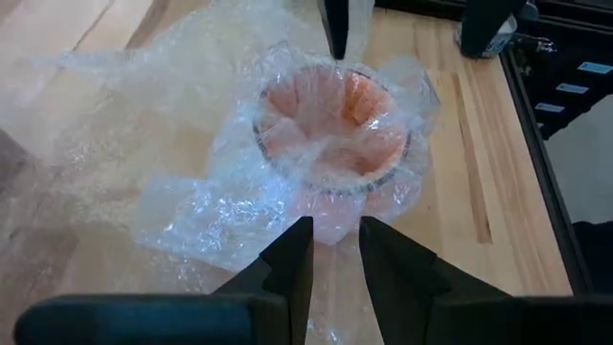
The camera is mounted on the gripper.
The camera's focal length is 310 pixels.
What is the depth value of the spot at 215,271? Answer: ~22.8 centimeters
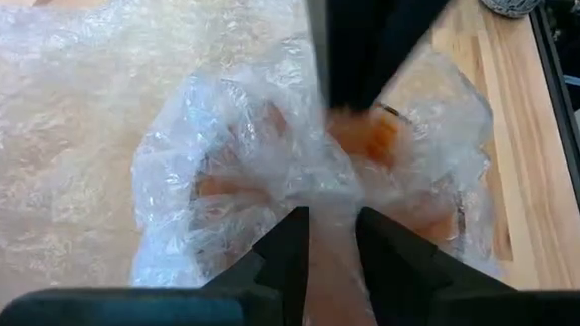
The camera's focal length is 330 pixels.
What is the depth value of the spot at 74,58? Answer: ~24.3 centimeters
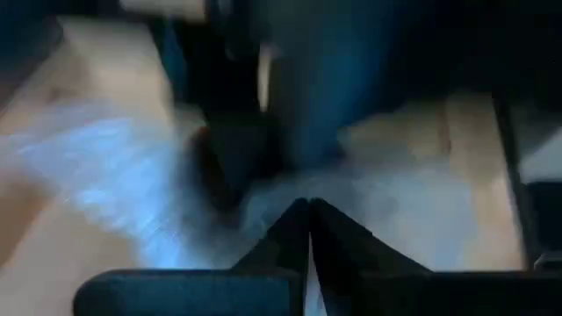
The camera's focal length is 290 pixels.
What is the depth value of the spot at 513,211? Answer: ~27.6 centimeters
